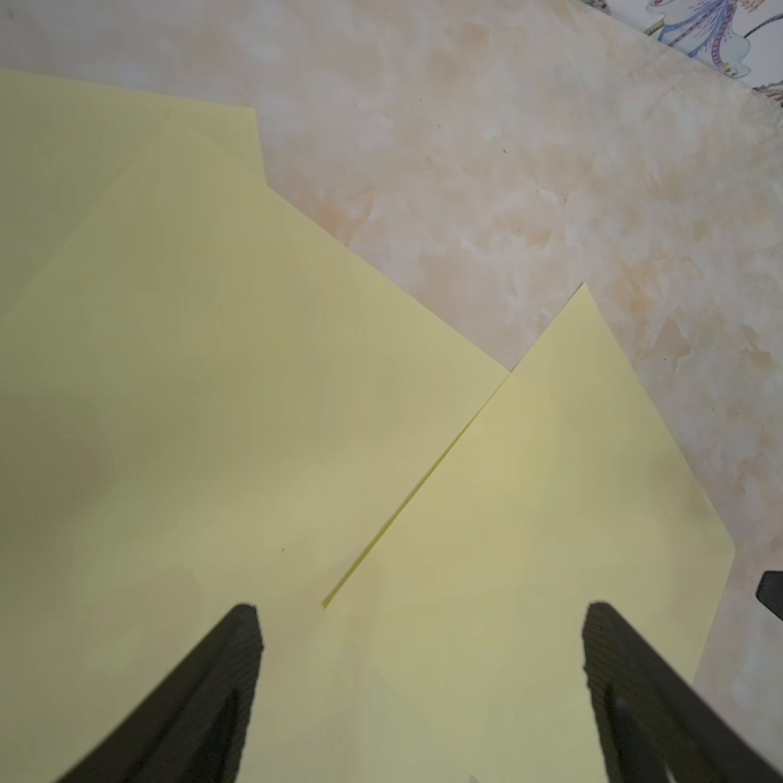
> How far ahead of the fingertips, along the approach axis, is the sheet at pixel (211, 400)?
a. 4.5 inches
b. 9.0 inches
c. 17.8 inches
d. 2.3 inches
d
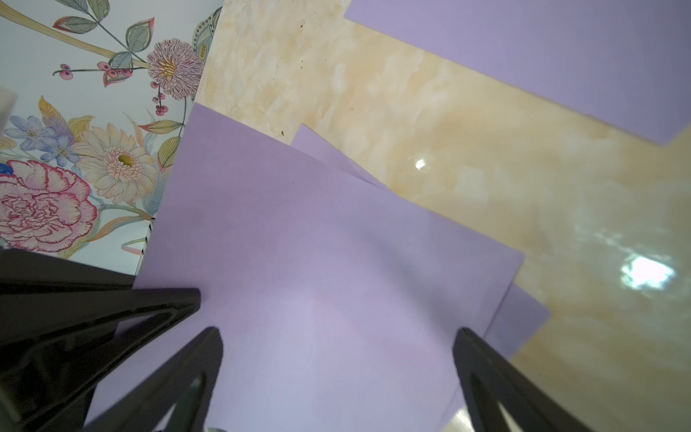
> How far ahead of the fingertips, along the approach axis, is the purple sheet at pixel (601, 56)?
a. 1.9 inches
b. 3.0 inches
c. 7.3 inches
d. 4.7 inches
a
